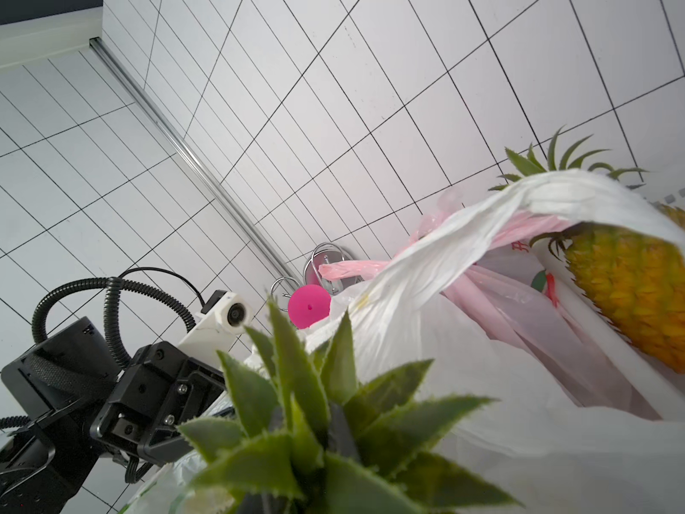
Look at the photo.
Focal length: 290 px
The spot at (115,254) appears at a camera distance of 0.653 meters.
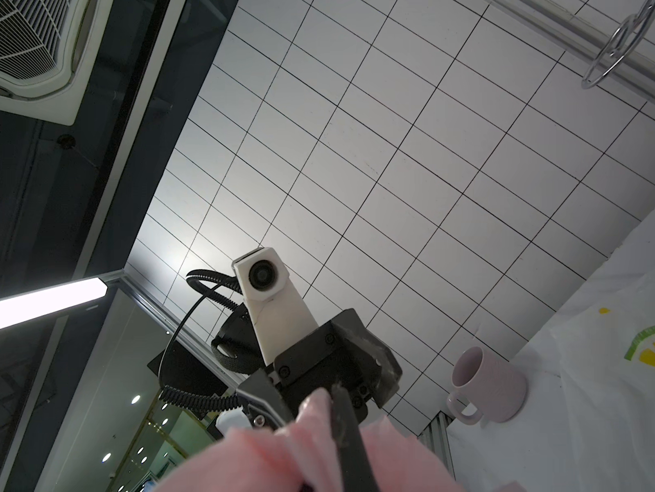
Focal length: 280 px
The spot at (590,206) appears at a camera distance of 0.540 meters.
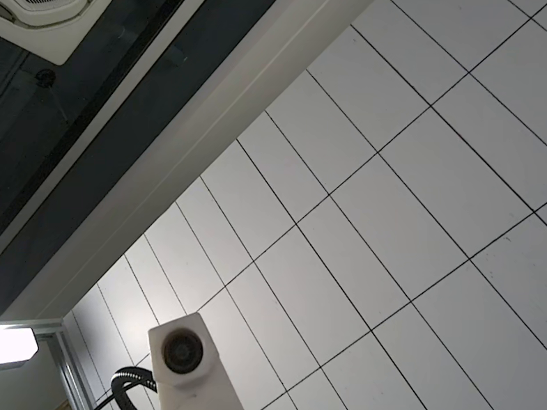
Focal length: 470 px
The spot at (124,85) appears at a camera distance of 1.794 meters.
